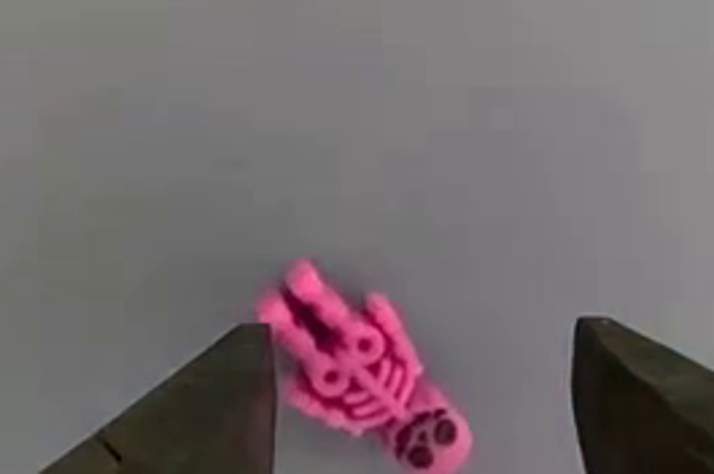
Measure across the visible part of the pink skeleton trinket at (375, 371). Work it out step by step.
Physical size ~ 3.4 cm
Endpoints: (257, 310), (467, 420)
Apparent size = sqrt((467 - 257)**2 + (420 - 310)**2) = 237 px
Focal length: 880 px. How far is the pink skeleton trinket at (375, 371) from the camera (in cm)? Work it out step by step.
Depth = focal length * physical size / apparent size = 880 * 3.4 / 237 = 12.6 cm
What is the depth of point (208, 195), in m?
0.121
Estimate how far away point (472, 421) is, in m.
0.134
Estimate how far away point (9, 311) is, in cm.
11.7
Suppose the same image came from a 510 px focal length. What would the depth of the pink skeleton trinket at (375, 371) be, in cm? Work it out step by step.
Depth = focal length * physical size / apparent size = 510 * 3.4 / 237 = 7.3 cm
